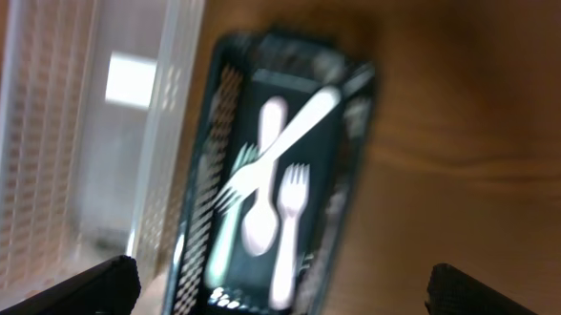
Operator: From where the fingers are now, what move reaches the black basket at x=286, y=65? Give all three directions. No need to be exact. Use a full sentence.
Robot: Expressed in the hand's own frame, the displacement to the black basket at x=286, y=65 is 0 in to the right, 2 in up and 9 in forward.
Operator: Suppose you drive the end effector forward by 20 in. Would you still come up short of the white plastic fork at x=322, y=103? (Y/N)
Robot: N
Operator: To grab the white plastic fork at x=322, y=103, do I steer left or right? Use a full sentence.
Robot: In the photo, the white plastic fork at x=322, y=103 is found to the right of the gripper.
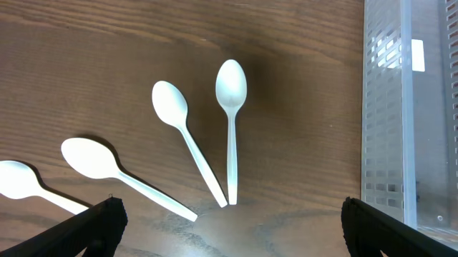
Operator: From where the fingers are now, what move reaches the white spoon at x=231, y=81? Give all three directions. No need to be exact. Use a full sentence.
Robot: Expressed in the hand's own frame, the displacement to the white spoon at x=231, y=81 is 0 in to the right, 0 in up and 8 in forward.
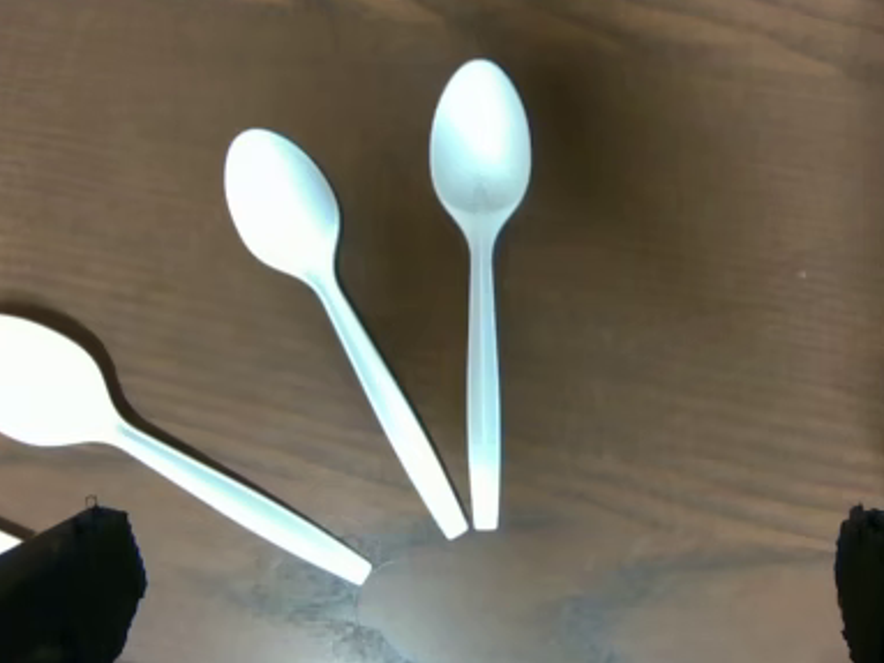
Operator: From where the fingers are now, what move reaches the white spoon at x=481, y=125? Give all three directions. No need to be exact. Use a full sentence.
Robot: Expressed in the hand's own frame, the displacement to the white spoon at x=481, y=125 is 0 in to the right, 0 in up and 8 in forward.
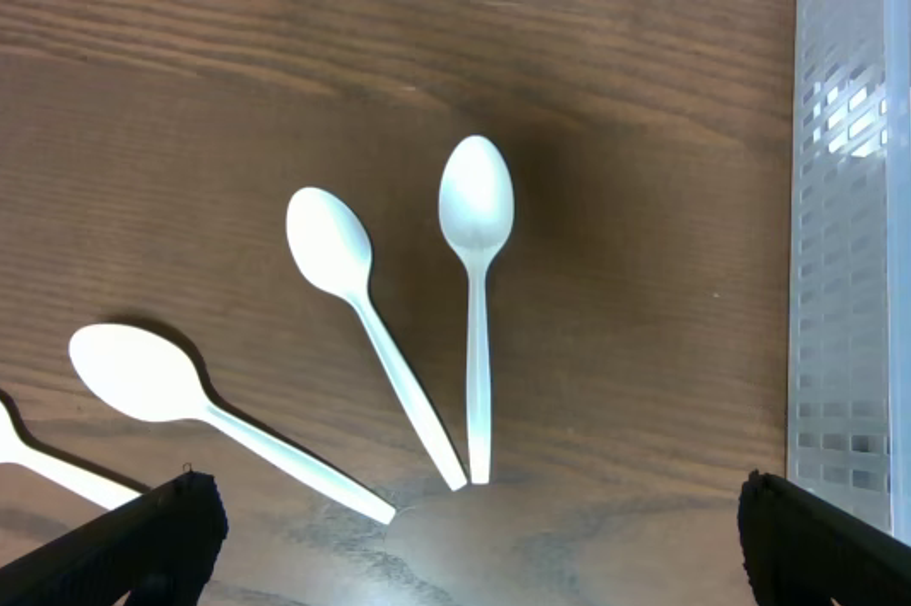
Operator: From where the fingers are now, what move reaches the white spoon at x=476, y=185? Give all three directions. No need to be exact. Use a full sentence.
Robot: Expressed in the hand's own frame, the displacement to the white spoon at x=476, y=185 is 0 in to the right, 0 in up and 8 in forward.
